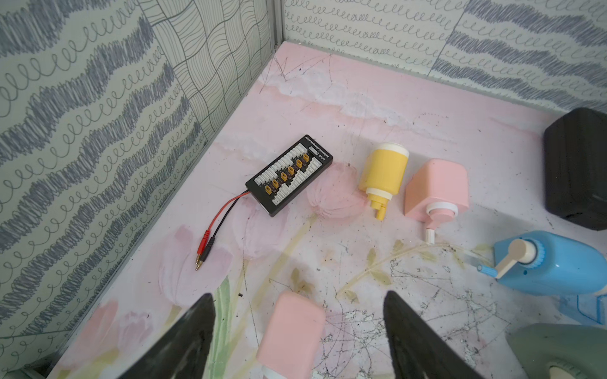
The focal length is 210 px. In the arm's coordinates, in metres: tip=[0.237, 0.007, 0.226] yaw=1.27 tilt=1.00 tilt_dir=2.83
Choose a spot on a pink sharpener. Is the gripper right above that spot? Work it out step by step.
Pink sharpener: pixel (291, 331)
Spot straight below the gripper: (296, 310)
Offset right in the picture ≈ -0.005 m
Offset up in the picture ≈ -0.016 m
Picture right, in the arm's axes = (cos(yaw), sin(yaw)) = (cos(1.27), sin(1.27)) = (0.296, 0.955)
Picture up, in the arm's axes = (-sin(yaw), cos(yaw)) = (-0.955, 0.296)
Move = offset right * picture right + offset up * picture up = -0.005 * (0.296, 0.955) + (-0.016) * (-0.955, 0.296) = (0.014, -0.010) m
Goal = tip + move = (0.237, 0.007) + (0.014, -0.010) = (0.251, -0.003) m
Distance to move = sqrt(0.014^2 + (-0.010)^2) = 0.017 m
Lined up (within 0.02 m)? 0.017 < 0.02, so yes
